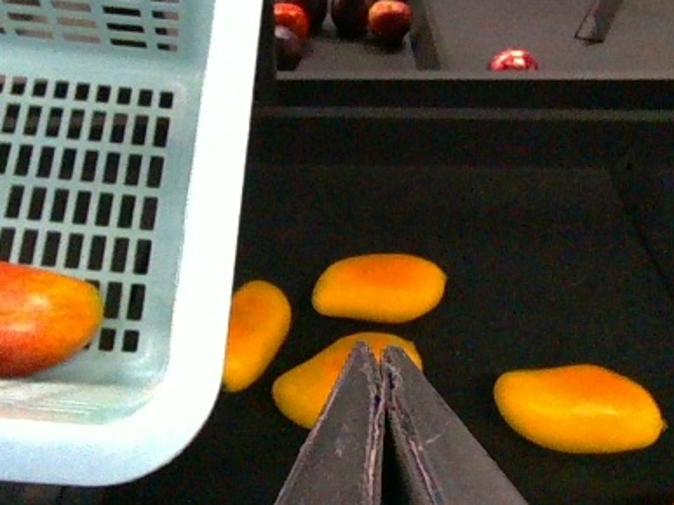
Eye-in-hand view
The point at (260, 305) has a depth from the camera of 60.8cm.
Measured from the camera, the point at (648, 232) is 73.7cm away.
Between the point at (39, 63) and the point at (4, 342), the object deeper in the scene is the point at (39, 63).
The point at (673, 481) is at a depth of 51.9cm.
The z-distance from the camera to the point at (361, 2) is 121.6cm.
